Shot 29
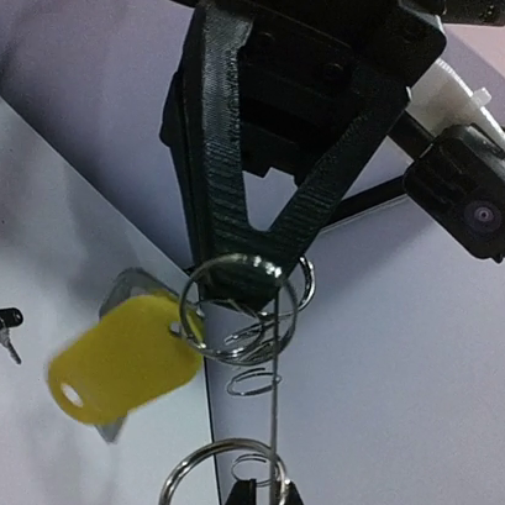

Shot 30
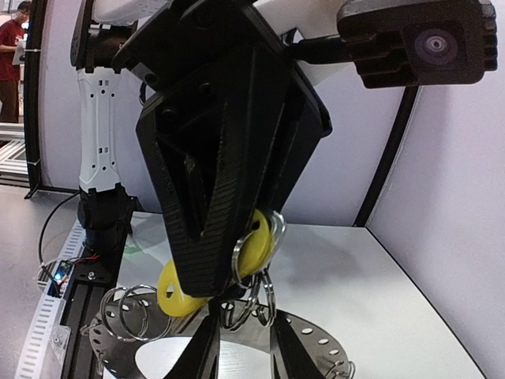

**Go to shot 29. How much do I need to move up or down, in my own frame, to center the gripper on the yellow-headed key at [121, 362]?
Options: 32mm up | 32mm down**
32mm up

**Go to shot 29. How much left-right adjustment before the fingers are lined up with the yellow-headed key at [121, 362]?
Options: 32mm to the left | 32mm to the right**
32mm to the left

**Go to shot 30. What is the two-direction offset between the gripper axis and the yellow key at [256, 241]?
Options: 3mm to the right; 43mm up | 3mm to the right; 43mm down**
3mm to the right; 43mm up

